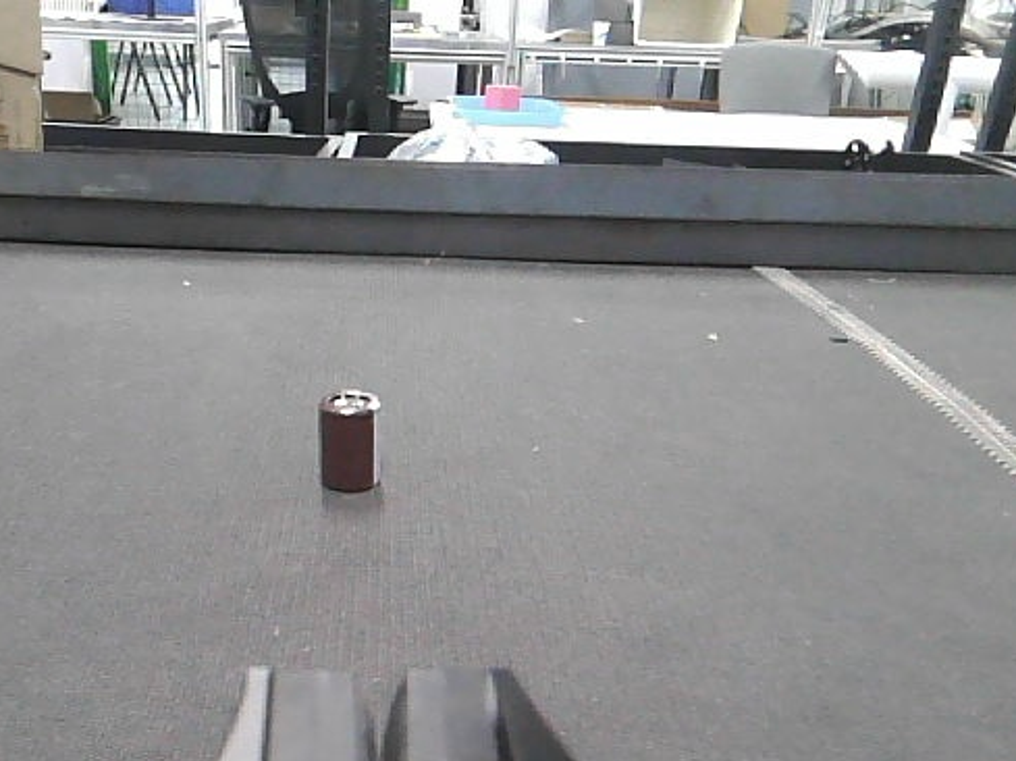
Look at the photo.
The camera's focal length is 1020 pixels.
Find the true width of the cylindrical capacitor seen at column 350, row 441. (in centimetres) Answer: It's about 2.7 centimetres across.
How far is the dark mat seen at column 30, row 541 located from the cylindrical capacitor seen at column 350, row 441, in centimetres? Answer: ~15.3 centimetres
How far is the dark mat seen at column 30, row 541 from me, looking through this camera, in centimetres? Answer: 44.2 centimetres from the camera.
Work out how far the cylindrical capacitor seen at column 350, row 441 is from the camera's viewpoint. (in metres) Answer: 0.497 metres, roughly.
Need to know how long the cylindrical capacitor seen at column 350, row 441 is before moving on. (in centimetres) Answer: Approximately 5.2 centimetres.
